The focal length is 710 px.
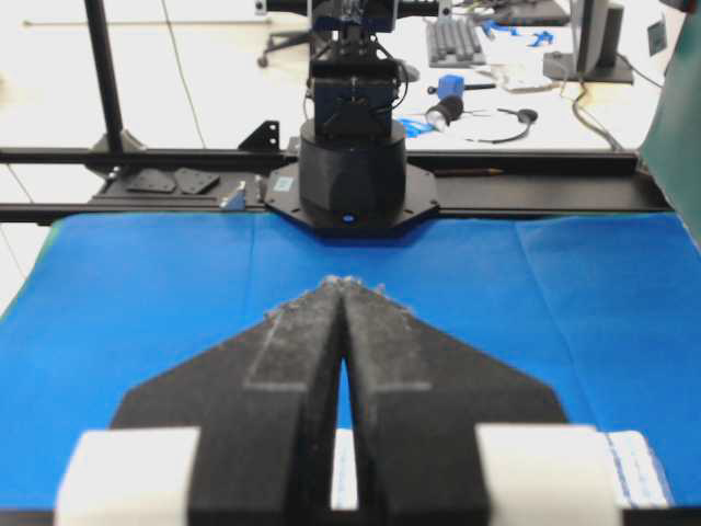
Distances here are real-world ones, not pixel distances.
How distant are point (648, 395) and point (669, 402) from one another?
1.6cm

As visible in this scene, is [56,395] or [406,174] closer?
[56,395]

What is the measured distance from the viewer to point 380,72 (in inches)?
27.02

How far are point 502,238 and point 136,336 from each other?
0.396 metres

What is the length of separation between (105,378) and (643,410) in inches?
16.78

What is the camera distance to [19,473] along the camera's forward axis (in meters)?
0.493

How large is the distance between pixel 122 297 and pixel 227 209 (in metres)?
0.188

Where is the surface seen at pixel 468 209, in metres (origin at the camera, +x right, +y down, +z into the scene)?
(0.140, -0.073, 0.816)

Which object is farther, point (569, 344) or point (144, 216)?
point (144, 216)

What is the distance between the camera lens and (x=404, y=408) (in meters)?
0.081

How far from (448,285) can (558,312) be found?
106mm

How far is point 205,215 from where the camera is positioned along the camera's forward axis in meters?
0.816

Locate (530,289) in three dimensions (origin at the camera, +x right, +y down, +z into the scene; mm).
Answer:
(179, 16, 690)

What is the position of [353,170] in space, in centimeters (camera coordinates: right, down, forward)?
(0.7, -10.6, 73.3)

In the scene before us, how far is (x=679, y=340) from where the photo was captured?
624 mm

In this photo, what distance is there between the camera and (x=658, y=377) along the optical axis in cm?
58.1

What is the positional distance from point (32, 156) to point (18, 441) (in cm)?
51.7

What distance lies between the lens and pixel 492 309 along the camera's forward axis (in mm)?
662

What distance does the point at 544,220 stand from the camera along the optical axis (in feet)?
2.657

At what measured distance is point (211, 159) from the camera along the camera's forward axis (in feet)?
2.960
